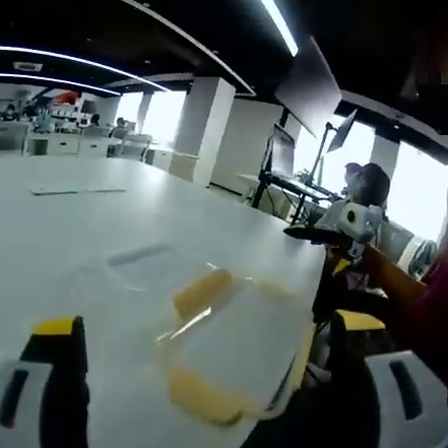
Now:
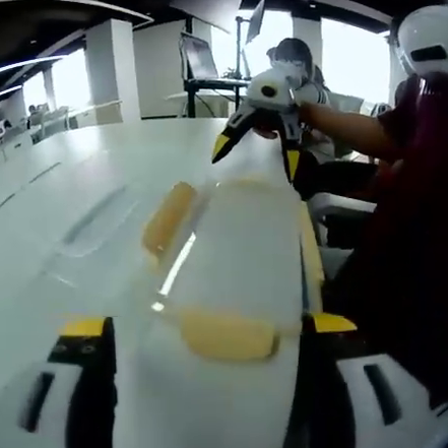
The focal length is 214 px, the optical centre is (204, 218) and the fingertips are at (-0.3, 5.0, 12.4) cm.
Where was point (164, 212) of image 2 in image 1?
[196, 285]
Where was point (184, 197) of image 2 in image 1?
[219, 280]
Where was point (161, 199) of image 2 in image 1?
[198, 273]
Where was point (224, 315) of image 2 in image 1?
[208, 382]
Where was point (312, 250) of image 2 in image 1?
[300, 363]
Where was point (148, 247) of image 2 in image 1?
[177, 307]
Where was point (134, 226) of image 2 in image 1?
[168, 285]
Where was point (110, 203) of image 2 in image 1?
[154, 254]
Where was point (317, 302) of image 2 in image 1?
[284, 401]
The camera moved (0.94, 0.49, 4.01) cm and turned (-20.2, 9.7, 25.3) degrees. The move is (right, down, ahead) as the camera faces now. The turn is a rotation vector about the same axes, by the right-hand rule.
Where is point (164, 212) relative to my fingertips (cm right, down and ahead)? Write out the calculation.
In image 1: (196, 285)
Lens distortion: too large to triangulate
Depth ≈ 20.4 cm
Right of the camera = (x − centre x) × depth ÷ focal length = (164 − 204) × 20.4 ÷ 214 = -3.8 cm
Down from the camera = (y − centre y) × depth ÷ focal length = (212 − 218) × 20.4 ÷ 214 = -0.6 cm
From the fingertips = (right, down, depth) − fingertips = (-3.8, -0.6, 20.4) − (-0.3, 5.0, 12.4) = (-3.5, -5.6, 8.0) cm
If I closed now, would that point be between the fingertips? no
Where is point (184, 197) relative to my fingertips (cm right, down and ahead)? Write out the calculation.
In image 1: (219, 280)
Lens distortion: small
Corrected for the turn = (219, 280) rotated by (20.2, -9.7, -25.3) degrees = (192, 201)
Parallax in x = 192 − 184 = 8 px, too small to triangulate
Depth ≈ 24.0 cm
Right of the camera = (x − centre x) × depth ÷ focal length = (184 − 204) × 24.0 ÷ 214 = -2.2 cm
Down from the camera = (y − centre y) × depth ÷ focal length = (197 − 218) × 24.0 ÷ 214 = -2.4 cm
From the fingertips = (right, down, depth) − fingertips = (-2.2, -2.4, 24.0) − (-0.3, 5.0, 12.4) = (-1.9, -7.4, 11.6) cm
If I closed now, would that point be between the fingertips? no
